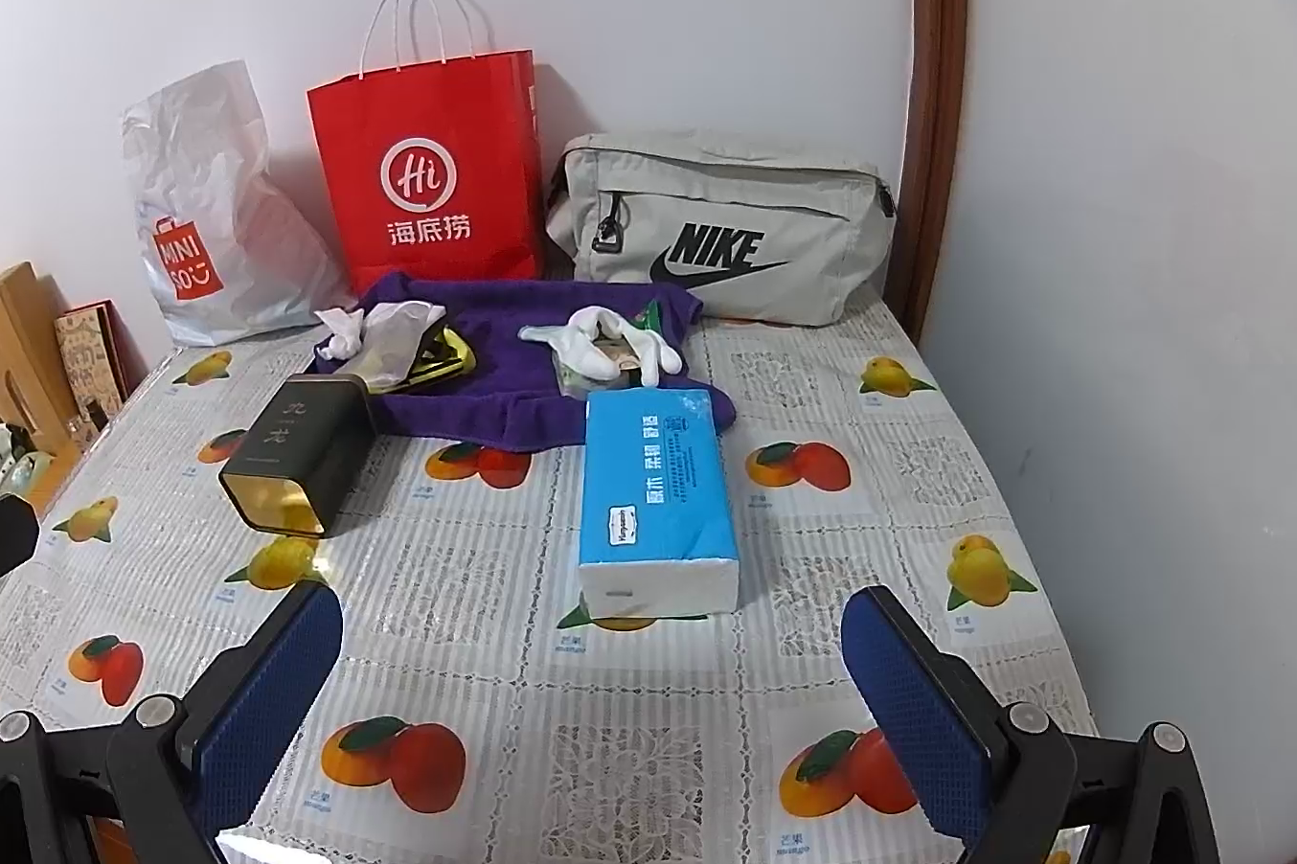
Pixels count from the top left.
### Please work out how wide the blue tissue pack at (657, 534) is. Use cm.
8.4 centimeters

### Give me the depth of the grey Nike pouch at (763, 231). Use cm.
55.6 centimeters

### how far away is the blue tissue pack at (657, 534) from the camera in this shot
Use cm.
31.8 centimeters

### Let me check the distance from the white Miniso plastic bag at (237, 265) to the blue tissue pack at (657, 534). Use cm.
53.1 centimeters

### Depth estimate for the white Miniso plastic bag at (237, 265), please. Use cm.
54.4 centimeters

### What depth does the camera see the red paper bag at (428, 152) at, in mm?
558 millimeters

